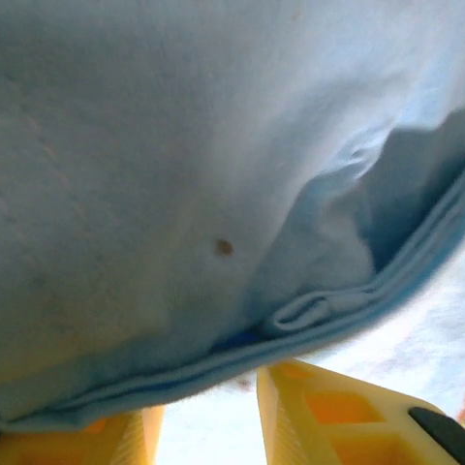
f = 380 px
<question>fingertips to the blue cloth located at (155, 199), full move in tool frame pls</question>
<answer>0.9 centimetres left / 5.0 centimetres up / 1.1 centimetres back</answer>
